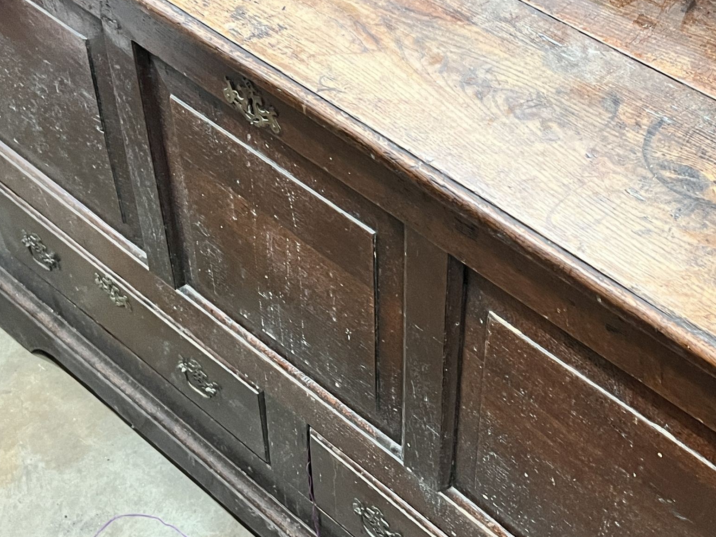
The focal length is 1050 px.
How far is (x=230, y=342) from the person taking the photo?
4.82 feet

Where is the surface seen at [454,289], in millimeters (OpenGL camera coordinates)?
(95, -21, -1033)

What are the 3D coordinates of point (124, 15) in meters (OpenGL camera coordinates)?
(-0.25, 0.28, -1.18)

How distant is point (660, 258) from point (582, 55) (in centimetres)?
26

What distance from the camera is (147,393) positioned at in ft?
5.95

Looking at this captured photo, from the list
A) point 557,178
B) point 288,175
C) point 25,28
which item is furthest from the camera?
point 25,28

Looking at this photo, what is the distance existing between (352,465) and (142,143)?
0.49 m

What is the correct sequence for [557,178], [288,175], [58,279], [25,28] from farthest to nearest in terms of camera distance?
[58,279]
[25,28]
[288,175]
[557,178]

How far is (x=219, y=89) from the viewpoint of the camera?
1127 mm

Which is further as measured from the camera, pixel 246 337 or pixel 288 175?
pixel 246 337

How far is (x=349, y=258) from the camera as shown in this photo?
1.15 metres

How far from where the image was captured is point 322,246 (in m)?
1.18

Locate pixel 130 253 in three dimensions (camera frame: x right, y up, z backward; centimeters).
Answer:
(-32, 2, -155)

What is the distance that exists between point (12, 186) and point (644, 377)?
3.83 ft

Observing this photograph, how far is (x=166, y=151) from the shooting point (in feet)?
4.37

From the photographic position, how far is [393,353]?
3.91 ft

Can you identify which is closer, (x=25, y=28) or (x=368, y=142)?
(x=368, y=142)

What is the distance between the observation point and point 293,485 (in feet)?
5.23

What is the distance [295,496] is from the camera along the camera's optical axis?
1.62 metres

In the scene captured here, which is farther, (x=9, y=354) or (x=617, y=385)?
(x=9, y=354)

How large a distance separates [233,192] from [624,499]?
57cm

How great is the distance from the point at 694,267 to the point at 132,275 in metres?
0.96

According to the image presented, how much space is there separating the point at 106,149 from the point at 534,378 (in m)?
0.69
